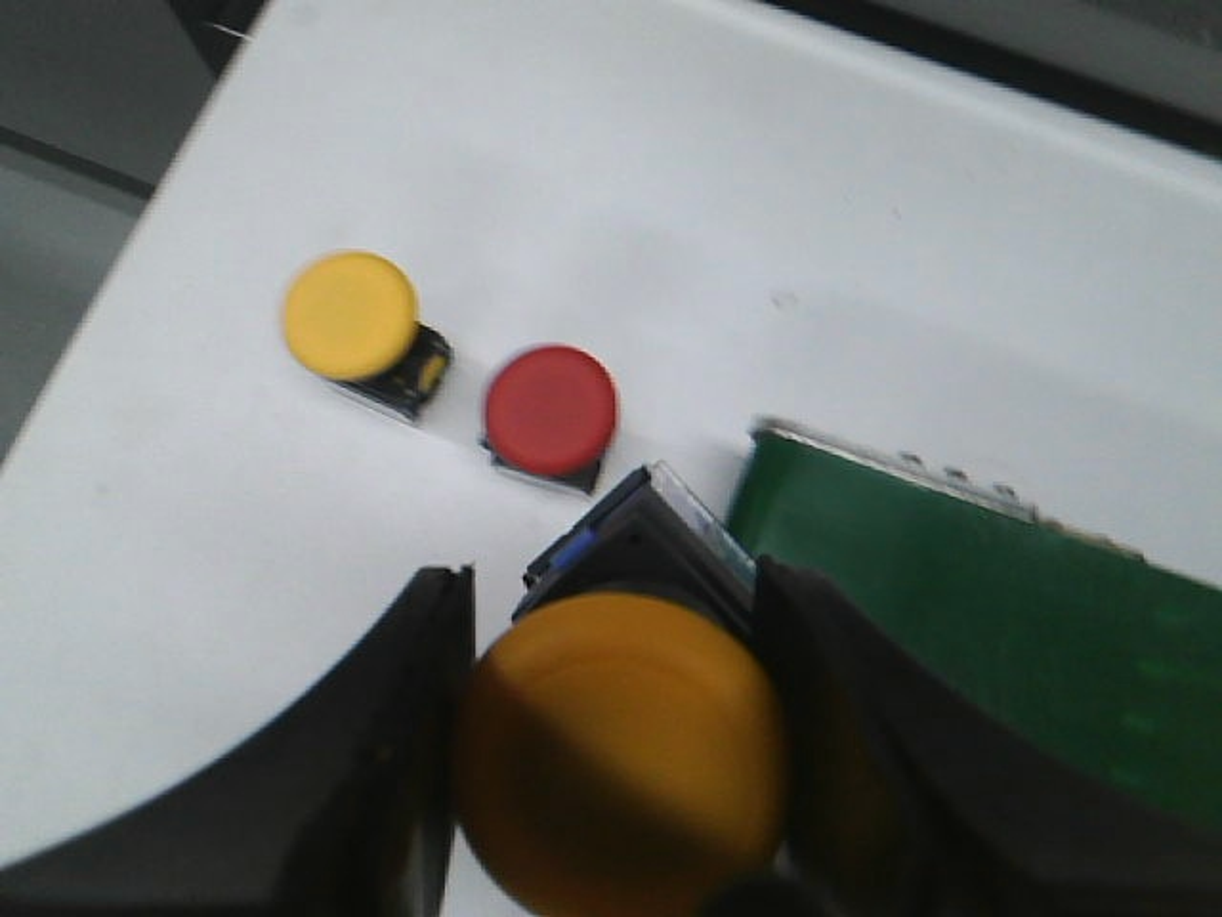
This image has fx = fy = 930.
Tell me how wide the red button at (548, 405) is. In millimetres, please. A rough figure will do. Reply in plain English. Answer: It's about 36 millimeters across.
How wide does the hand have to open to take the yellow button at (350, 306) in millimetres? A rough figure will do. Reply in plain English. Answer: Close to 37 millimeters.
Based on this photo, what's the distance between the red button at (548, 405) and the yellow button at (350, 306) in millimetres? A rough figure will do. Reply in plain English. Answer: 63 millimeters or so.
